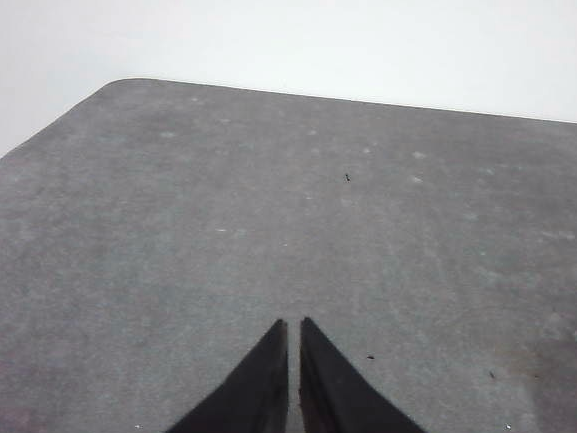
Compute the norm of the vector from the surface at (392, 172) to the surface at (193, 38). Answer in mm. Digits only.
378
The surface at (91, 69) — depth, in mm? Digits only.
708
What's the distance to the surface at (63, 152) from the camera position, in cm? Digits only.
47.5
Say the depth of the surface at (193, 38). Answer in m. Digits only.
0.681
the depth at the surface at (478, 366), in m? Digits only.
0.275
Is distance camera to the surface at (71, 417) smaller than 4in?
No.
